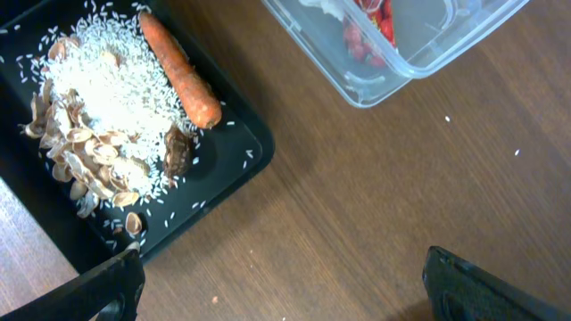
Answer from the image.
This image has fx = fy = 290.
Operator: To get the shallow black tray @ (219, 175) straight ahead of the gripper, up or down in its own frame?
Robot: down
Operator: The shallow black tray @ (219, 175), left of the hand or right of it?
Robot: left
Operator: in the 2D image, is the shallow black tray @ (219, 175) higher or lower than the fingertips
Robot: higher
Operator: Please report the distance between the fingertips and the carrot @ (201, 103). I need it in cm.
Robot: ~19.2 cm
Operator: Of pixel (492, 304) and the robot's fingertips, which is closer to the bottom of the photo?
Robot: pixel (492, 304)
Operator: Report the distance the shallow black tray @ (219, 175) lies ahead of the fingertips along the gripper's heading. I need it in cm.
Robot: ~17.2 cm
